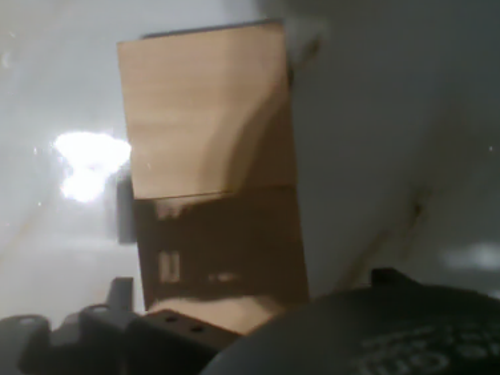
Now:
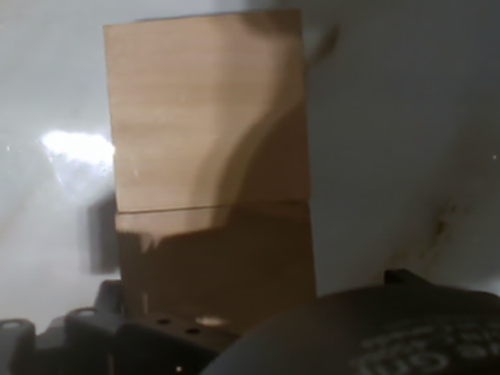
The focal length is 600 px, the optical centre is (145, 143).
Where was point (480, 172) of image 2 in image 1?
[450, 158]
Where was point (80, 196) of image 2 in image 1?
[98, 188]
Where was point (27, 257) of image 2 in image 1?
[53, 244]
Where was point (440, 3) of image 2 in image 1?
[410, 11]
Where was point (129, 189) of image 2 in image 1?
[144, 180]
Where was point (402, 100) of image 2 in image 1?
[379, 97]
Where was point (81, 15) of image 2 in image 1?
[96, 30]
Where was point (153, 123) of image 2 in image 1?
[162, 122]
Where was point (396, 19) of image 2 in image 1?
[372, 26]
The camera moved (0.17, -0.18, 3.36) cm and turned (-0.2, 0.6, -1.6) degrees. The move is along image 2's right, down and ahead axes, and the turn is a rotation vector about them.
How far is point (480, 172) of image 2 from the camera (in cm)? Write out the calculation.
In image 1: (450, 158)
Lens distortion: small
Without the rotation = (450, 158) rotated by (0.2, -0.6, 1.6) degrees = (442, 164)
Shift in x = 442 − 480 = -38 px
Pixels from centre = 442 − 145 = 297 px
Depth = (focal length × move right − pixels from centre × move ahead) / shift = (600 × 0.17 − 297 × 3.36) / (-38) = (102 − 997.92) / (-38) = -895.92 / (-38) = 23.6 cm
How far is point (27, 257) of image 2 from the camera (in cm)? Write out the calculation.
In image 1: (53, 244)
Lens distortion: small
Without the rotation = (53, 244) rotated by (0.2, -0.6, 1.6) degrees = (44, 239)
Shift in y = 239 − 257 = -18 px
Pixels from centre = 239 − 143 = 96 px
Depth = (focal length × move down − pixels from centre × move ahead) / shift = (600 × (-0.18) − 96 × 3.36) / (-18) = (-108 − 322.56) / (-18) = -430.56 / (-18) = 23.9 cm
